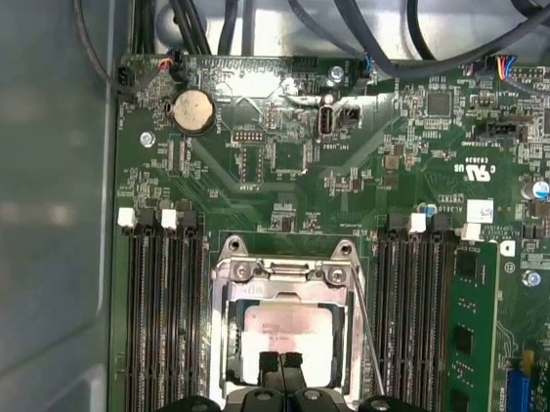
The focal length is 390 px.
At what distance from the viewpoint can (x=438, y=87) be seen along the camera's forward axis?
0.198 meters

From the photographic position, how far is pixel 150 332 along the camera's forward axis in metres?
0.191

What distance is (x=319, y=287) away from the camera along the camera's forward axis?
188 mm

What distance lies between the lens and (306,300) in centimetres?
18.7

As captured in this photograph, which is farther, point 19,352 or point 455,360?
point 455,360

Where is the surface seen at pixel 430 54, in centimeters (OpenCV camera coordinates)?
(7.9, -7.7, 20.1)

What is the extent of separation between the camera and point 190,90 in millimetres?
191

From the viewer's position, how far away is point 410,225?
178 millimetres

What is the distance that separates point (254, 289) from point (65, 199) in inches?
3.65

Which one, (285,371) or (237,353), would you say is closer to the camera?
(285,371)

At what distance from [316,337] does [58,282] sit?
0.383 feet

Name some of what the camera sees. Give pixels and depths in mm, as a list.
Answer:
- lever (367,332): 192 mm
- socket (235,342): 191 mm
- chip (286,327): 185 mm
- cover (286,289): 187 mm

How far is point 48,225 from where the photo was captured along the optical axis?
14.2cm

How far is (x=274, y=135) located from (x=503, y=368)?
0.164 meters

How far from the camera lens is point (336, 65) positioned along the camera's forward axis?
198 mm

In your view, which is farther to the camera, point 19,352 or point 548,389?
point 548,389

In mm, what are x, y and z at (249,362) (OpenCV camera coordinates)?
(-12, 75, 182)

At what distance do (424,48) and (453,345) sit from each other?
0.147 meters
